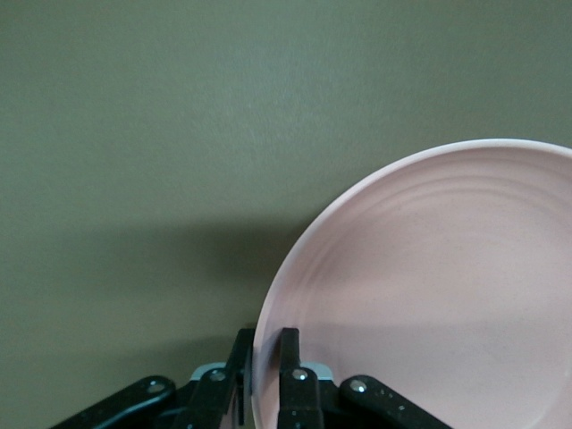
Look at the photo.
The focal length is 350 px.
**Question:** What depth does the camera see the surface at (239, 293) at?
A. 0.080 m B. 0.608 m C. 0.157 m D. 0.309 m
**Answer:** C

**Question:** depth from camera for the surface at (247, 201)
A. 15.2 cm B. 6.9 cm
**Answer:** A

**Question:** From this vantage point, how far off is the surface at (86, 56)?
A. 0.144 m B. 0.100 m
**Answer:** A

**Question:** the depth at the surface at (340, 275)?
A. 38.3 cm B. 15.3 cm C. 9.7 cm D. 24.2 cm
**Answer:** B

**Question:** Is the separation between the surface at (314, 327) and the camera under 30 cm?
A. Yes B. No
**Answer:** A

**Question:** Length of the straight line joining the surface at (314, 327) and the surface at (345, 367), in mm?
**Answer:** 24 mm.

